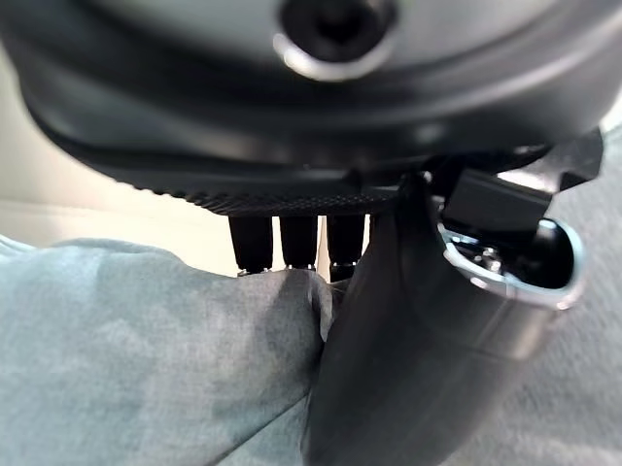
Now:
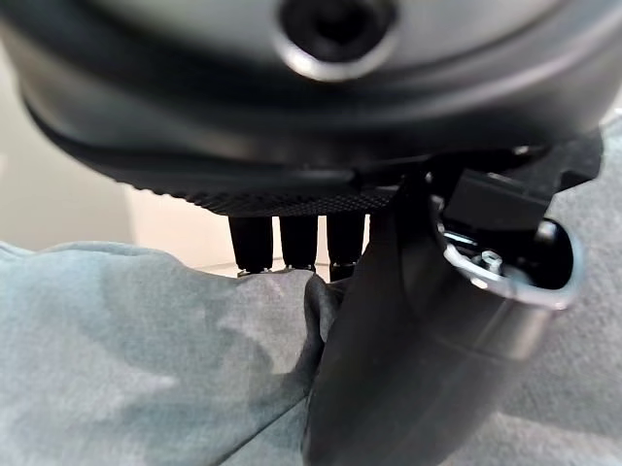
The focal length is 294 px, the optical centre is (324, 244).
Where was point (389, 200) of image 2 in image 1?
on the gripper
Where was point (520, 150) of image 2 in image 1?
on the gripper
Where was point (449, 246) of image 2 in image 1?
on the gripper
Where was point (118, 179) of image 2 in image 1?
on the gripper
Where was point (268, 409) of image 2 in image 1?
moved
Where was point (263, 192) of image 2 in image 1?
on the gripper
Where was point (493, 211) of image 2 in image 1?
on the gripper
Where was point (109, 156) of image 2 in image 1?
on the gripper
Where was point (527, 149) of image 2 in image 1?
on the gripper
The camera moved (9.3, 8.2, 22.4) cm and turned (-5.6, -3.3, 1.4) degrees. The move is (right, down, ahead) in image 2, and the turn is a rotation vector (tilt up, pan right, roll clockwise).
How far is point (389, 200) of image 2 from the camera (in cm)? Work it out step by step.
In image 1: it moves with the camera, so can't triangulate
Depth ≈ 7.4 cm
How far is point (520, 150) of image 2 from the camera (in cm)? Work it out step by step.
In image 1: it moves with the camera, so can't triangulate
Depth ≈ 5.8 cm
